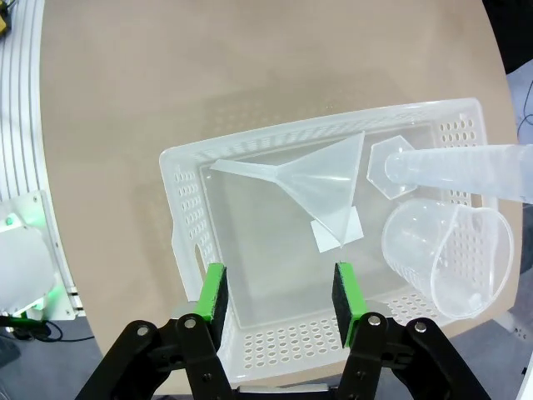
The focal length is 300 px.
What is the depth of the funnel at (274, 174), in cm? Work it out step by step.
True size ~ 14.3 cm
Edges: (213, 164), (354, 189)
Apparent size = sqrt((354 - 213)**2 + (189 - 164)**2) = 143 px
Distance = focal length * true size / apparent size = 300 * 14.3 / 143 = 30.0 cm
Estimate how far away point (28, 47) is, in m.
0.379
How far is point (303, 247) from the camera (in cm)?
30.4
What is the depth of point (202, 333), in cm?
9.2
